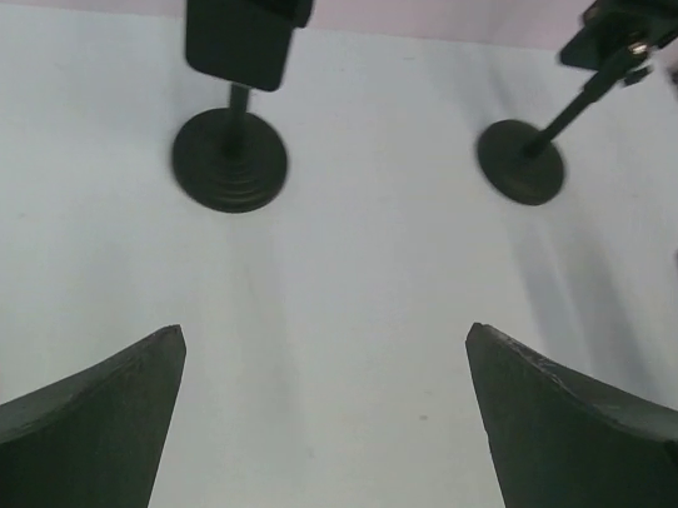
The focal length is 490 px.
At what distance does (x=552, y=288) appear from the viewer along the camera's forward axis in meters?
0.522

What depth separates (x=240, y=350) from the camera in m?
0.406

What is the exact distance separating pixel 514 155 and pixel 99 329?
46.6 centimetres

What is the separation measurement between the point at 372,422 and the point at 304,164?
0.259 metres

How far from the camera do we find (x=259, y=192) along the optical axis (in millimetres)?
461

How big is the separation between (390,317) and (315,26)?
0.360 meters

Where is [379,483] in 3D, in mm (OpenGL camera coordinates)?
(33, -186, -391)

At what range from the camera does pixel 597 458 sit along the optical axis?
0.248 ft

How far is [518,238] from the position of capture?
53.8cm

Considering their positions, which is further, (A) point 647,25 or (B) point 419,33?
(B) point 419,33

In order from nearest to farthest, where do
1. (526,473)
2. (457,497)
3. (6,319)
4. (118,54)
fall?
(526,473), (6,319), (457,497), (118,54)

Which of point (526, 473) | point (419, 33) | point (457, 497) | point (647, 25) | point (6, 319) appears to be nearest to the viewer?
point (526, 473)

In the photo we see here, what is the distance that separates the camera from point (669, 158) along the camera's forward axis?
0.669m

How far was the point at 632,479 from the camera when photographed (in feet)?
0.219

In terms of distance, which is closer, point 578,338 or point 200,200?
point 200,200

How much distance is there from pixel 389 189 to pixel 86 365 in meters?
0.327

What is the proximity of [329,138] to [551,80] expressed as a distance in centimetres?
34.7

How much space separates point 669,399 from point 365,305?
0.337 meters

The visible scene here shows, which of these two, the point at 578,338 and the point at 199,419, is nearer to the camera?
the point at 199,419

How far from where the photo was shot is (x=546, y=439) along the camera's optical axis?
94 mm

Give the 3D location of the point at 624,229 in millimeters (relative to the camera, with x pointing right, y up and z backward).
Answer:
(342, 29, -588)

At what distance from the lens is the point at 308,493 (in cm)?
37.3

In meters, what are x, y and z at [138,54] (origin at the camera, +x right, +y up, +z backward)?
(-0.207, 0.206, -0.503)
